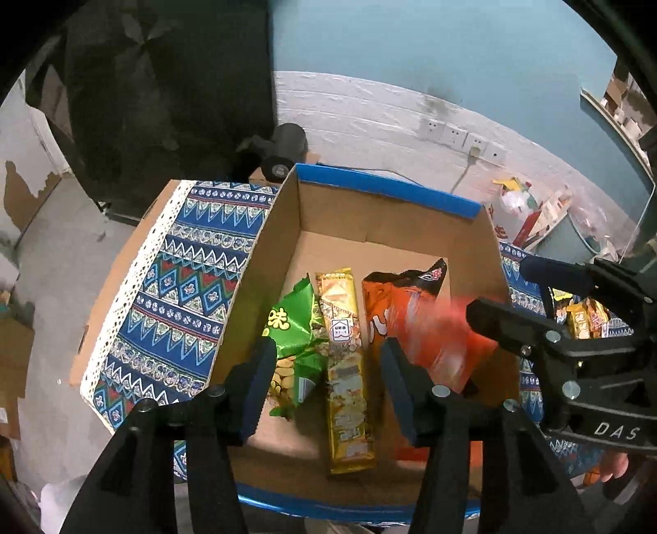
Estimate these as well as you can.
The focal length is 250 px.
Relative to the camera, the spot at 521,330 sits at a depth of 81 mm.
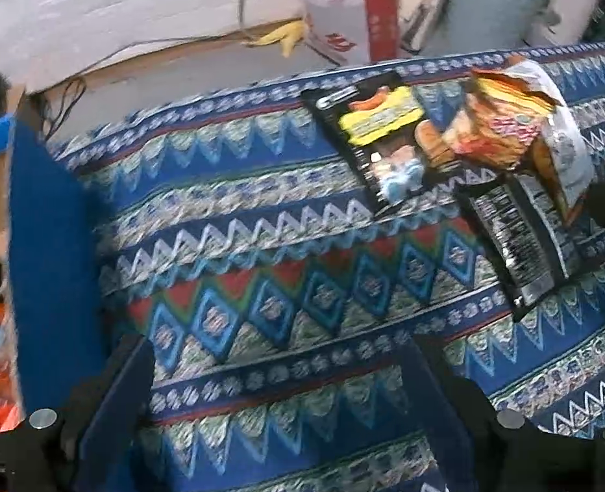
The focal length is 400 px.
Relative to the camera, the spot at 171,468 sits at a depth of 210 mm.
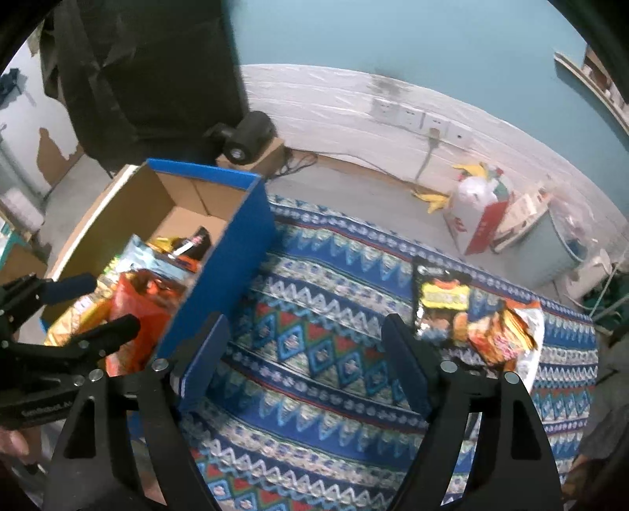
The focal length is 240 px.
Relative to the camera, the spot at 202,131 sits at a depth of 716 mm.
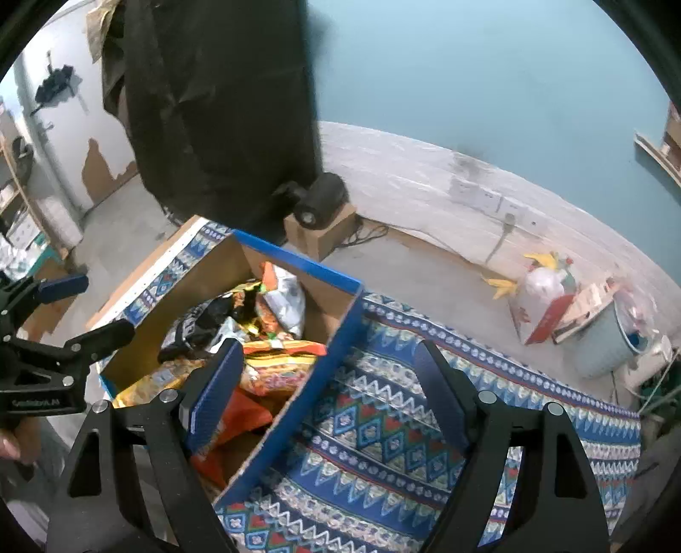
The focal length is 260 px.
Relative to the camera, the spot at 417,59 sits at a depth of 498 mm.
